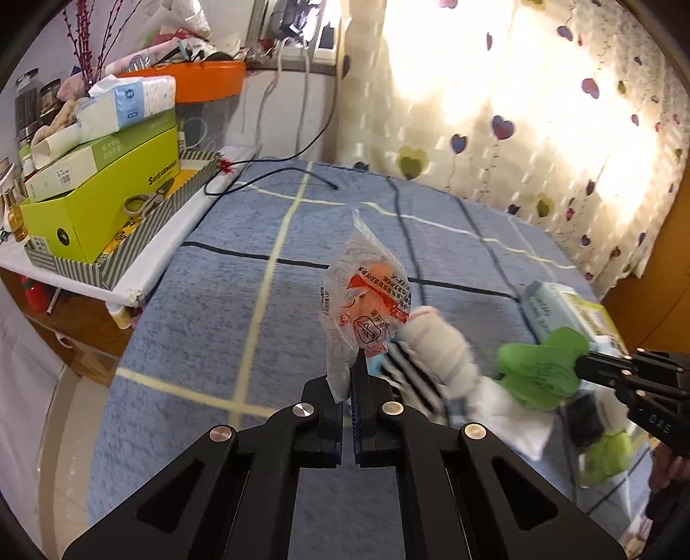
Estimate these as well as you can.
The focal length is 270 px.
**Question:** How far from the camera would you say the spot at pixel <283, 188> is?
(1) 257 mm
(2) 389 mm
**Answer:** 2

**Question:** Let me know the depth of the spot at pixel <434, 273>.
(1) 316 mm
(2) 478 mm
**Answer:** 1

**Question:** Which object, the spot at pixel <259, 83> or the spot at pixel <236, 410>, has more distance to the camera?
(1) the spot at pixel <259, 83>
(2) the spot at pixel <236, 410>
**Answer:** 1

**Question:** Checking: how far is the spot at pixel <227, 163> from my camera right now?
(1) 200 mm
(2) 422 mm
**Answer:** 2

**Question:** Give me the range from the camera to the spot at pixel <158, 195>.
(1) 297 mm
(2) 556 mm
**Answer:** 1

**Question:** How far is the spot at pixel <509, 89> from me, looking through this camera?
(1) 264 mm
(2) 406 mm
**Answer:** 2

